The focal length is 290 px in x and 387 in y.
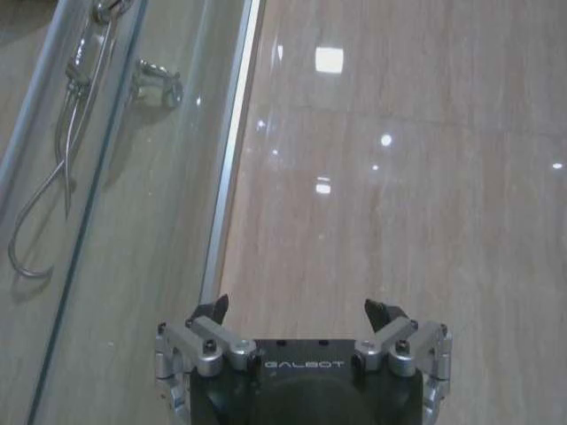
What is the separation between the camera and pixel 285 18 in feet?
3.06

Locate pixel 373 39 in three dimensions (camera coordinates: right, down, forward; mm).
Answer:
(263, -405, 874)

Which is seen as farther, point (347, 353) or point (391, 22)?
point (391, 22)

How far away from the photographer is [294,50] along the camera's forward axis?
0.90m

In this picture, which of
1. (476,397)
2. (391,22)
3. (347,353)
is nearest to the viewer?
(347,353)

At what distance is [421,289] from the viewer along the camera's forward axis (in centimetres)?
70.4

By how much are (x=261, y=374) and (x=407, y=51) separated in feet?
3.01

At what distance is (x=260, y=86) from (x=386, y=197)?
45.0 cm

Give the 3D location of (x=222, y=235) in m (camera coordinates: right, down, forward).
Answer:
(-0.173, 0.038, 0.779)

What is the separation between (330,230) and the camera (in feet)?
2.51

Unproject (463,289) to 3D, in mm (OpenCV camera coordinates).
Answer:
(426, 132, 693)

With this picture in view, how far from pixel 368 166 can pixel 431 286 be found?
0.28 m

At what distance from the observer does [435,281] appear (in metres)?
0.70

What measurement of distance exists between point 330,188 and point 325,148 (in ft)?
0.30

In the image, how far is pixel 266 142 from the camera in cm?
84.3

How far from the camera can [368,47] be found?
87.0cm

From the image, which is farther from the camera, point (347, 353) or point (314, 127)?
point (314, 127)

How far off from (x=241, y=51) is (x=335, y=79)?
305 mm

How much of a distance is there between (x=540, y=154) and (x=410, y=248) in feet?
1.27

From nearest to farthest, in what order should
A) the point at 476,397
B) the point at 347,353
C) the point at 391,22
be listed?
the point at 347,353 < the point at 476,397 < the point at 391,22

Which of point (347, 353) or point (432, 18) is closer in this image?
point (347, 353)

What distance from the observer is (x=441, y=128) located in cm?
78.6

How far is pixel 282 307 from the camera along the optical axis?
2.417 feet
